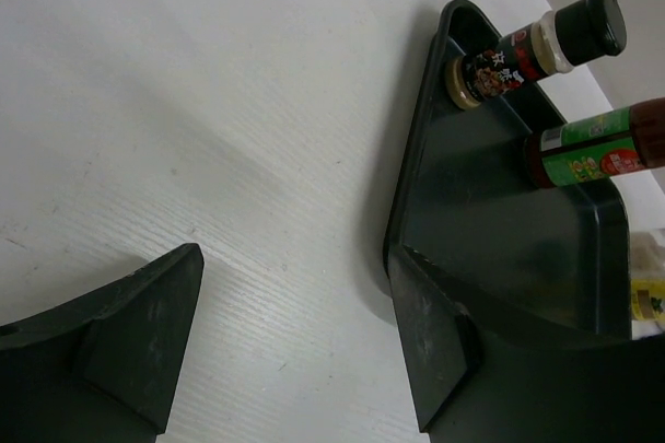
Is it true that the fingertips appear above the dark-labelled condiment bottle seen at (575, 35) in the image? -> no
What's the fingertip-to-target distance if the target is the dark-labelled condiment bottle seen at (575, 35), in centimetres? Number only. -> 22.6
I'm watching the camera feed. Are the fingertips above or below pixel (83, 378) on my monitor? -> above
